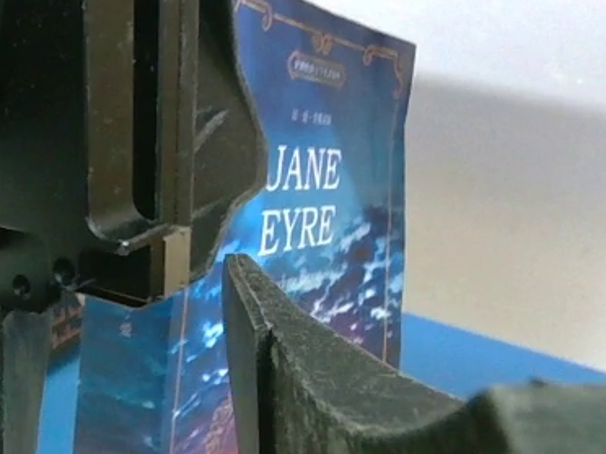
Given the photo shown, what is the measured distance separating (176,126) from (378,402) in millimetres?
50

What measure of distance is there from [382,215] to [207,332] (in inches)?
4.50

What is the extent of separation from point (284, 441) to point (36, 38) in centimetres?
5.7

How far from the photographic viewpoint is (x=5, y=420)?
9.7cm

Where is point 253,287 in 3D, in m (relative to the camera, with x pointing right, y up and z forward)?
(-0.009, -0.010, 0.122)

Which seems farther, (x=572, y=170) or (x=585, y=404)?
(x=572, y=170)

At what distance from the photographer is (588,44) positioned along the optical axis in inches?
17.63

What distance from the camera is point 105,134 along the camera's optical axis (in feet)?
0.292

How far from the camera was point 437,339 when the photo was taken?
43.0 cm

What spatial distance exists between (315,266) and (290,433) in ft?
0.500

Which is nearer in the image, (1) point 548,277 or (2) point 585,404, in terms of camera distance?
(2) point 585,404

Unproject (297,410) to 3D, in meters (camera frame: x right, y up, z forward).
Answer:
(-0.001, -0.019, 0.076)

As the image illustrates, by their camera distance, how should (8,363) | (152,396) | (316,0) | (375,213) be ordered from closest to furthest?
(8,363)
(152,396)
(375,213)
(316,0)

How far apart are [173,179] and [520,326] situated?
1.557 ft

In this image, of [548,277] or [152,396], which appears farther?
[548,277]

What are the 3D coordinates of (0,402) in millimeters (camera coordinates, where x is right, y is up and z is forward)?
(-42, -25, 94)

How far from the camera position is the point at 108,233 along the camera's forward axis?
0.094m

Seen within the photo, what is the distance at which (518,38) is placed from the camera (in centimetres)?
45.4

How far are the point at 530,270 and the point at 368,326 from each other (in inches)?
10.88

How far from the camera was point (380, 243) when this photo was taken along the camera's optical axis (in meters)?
0.278

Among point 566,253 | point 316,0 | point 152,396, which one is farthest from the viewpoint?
point 566,253

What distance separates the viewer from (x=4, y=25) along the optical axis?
0.084 metres

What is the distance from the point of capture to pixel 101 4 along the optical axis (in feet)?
0.278
